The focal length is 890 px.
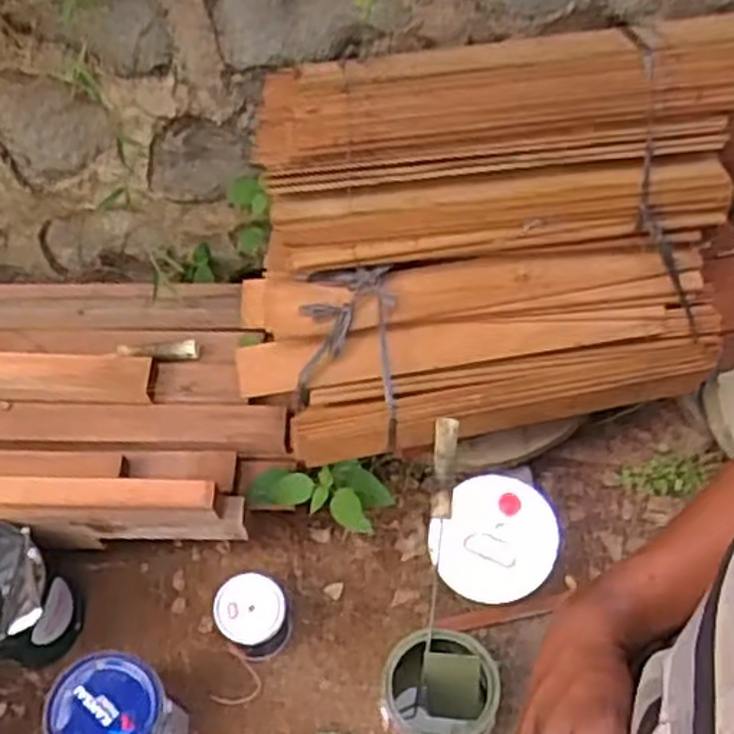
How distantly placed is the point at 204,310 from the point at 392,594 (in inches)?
23.12

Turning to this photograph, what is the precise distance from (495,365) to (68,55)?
72.1 cm

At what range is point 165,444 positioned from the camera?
4.780 ft

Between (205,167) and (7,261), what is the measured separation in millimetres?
442

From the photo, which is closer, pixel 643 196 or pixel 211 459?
pixel 643 196

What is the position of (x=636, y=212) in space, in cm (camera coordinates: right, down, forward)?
(37.7, -21.3, 127.7)

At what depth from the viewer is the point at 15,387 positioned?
1472 mm

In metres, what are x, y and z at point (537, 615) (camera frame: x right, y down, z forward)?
(0.282, 0.412, 1.450)

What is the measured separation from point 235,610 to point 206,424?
0.31m

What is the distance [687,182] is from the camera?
4.192 feet

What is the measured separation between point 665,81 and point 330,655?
992 mm

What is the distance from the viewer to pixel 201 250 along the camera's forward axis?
5.361ft

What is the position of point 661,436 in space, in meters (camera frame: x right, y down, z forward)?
(0.528, 0.126, 1.600)

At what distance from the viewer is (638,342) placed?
1.32m

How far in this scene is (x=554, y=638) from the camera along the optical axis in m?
0.45

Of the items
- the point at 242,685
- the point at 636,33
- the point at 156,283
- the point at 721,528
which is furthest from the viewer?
the point at 156,283

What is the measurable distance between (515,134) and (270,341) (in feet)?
1.43

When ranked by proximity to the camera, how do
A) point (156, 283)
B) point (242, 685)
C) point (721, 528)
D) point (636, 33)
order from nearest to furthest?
point (721, 528) → point (636, 33) → point (242, 685) → point (156, 283)

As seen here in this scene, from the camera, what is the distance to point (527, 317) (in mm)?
1303

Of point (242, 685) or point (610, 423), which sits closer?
point (242, 685)

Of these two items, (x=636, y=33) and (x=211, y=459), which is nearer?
(x=636, y=33)

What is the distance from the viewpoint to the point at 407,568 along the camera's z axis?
1.52 metres

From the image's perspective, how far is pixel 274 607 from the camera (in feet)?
4.43
